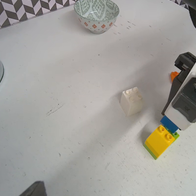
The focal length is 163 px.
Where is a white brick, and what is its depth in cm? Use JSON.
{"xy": [131, 100], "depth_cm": 28.8}
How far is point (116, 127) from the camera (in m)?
0.294
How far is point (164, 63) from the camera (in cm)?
41.4
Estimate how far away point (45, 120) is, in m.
0.284
